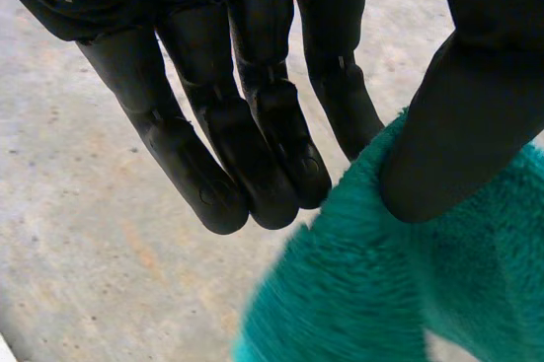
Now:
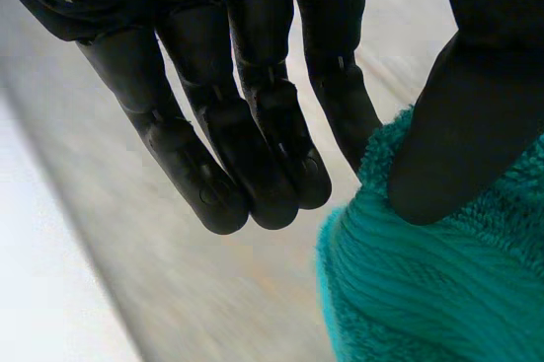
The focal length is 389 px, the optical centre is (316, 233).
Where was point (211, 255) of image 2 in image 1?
[93, 233]
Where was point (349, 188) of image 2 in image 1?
hidden
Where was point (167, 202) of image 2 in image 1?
[42, 175]
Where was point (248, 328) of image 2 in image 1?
[132, 308]
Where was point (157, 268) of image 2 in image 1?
[29, 246]
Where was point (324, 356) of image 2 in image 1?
[209, 333]
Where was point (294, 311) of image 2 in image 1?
[181, 290]
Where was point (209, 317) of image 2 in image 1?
[90, 297]
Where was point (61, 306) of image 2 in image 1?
out of view
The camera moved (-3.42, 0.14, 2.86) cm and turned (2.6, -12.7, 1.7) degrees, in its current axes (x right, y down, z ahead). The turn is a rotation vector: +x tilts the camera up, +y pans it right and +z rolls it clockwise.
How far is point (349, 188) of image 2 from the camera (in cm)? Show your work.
Match in image 1: hidden, so can't triangulate
Depth ≈ 56.9 cm
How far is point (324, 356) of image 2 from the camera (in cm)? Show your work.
Match in image 1: (209, 333)
Lens distortion: small
Without the rotation = (209, 333) rotated by (-2.6, 12.7, -1.7) degrees = (300, 350)
Shift in x = 300 − 324 = -24 px
Pixels from centre = 300 − 316 = -16 px
Depth = (focal length × move right − pixels from centre × move ahead) ÷ shift = (389 × (-3.42) − (-16) × 2.86) ÷ (-24) = (-1330.38 − (-45.76)) ÷ (-24) = -1284.62 ÷ (-24) = 53.5 cm
